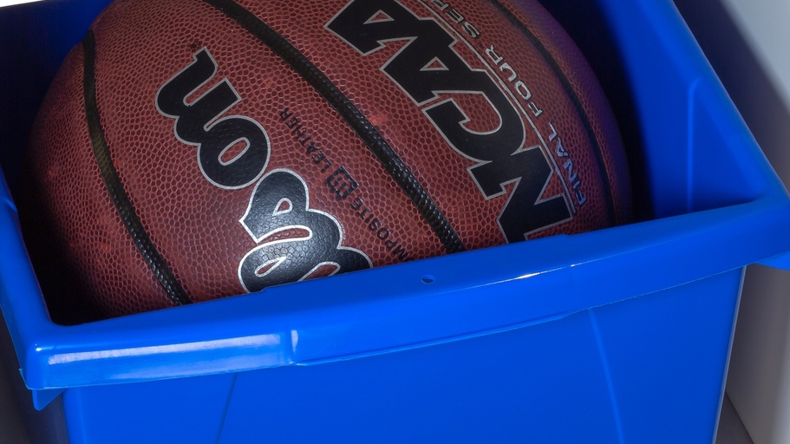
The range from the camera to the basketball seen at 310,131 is 700 mm.
